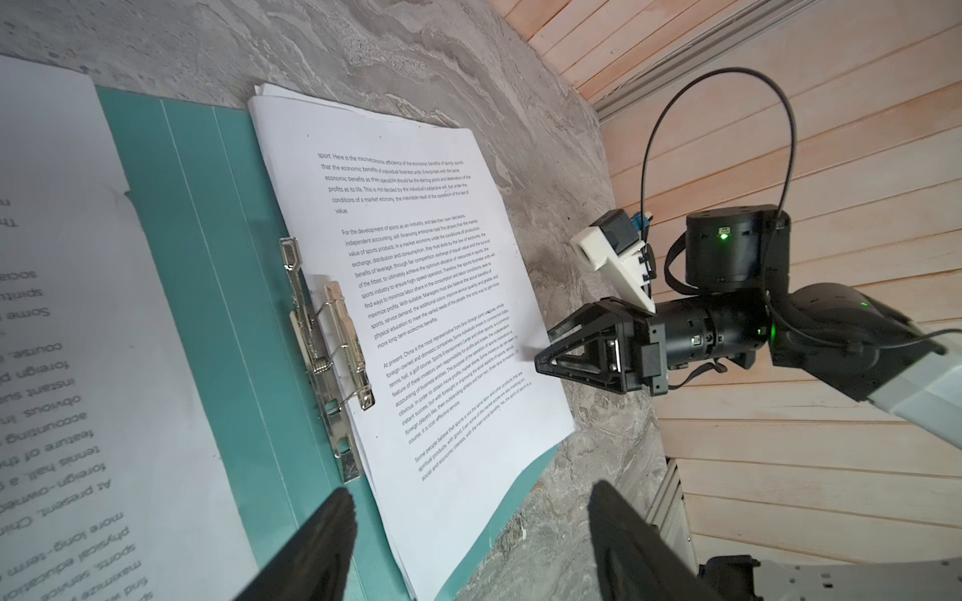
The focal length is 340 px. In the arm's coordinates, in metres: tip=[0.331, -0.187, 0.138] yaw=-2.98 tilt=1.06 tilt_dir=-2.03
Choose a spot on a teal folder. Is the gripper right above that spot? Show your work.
Teal folder: at (202, 195)
Going straight down, the gripper lands at: (292, 472)
Offset right in the picture ≈ -0.064 m
Offset up in the picture ≈ 0.123 m
Picture right, in the arm's axes = (cos(yaw), sin(yaw)) = (cos(-2.98), sin(-2.98)) = (-0.987, -0.161)
Picture up, in the arm's axes = (-sin(yaw), cos(yaw)) = (0.161, -0.987)
Move = offset right × picture right + offset up × picture up = -0.064 × (-0.987, -0.161) + 0.123 × (0.161, -0.987) = (0.083, -0.111) m
Target = tip + move = (0.331, -0.187) + (0.083, -0.111) = (0.414, -0.298) m
Distance to move = √(0.083² + (-0.111)²) = 0.139 m
Lined up (within 0.02 m)? 0.139 ≥ 0.02, so no
